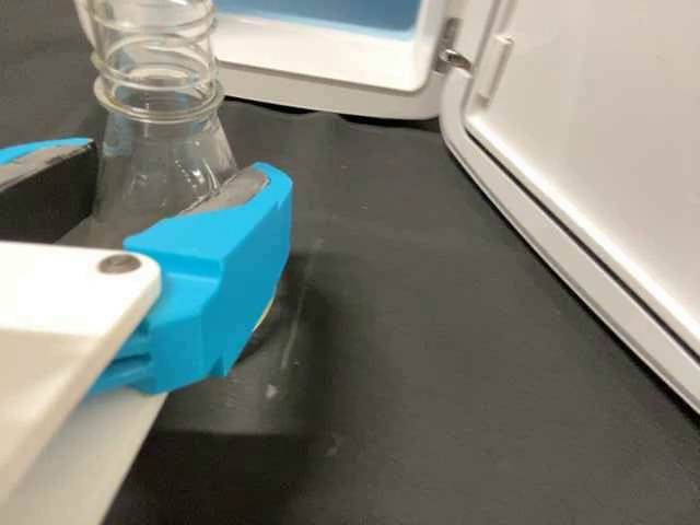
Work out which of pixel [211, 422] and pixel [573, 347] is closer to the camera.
Pixel [211, 422] sits closer.
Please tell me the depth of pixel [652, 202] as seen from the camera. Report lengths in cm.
Its depth is about 20.6 centimeters.
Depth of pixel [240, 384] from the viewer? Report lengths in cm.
Roughly 19.3 centimeters from the viewpoint.
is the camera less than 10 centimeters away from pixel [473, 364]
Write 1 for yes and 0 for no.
0
